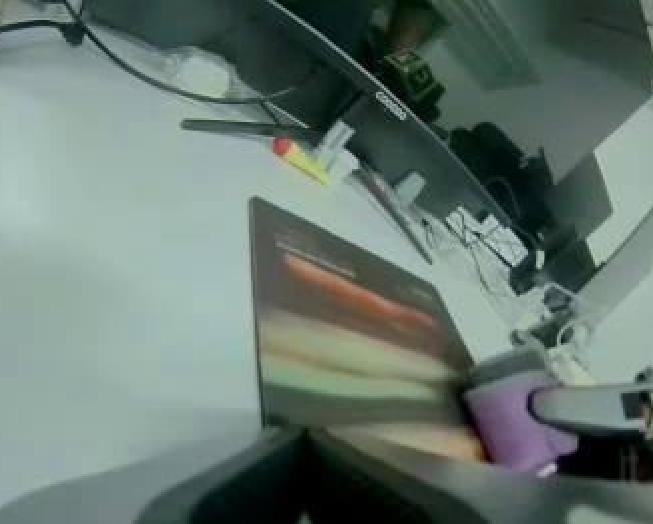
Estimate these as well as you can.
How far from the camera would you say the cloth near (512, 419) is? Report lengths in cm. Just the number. 17.7
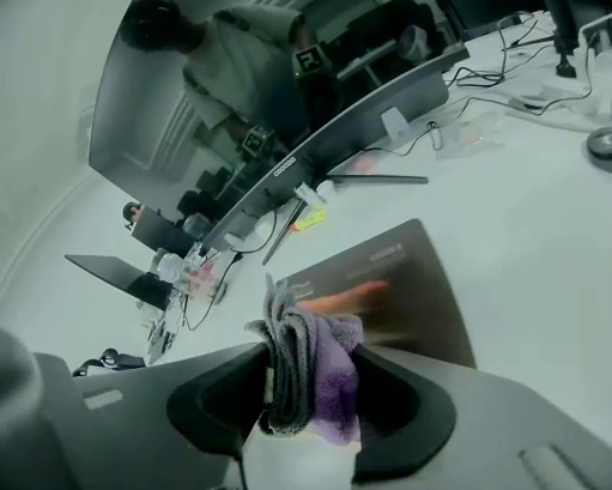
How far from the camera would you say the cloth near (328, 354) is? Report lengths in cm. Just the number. 8.2
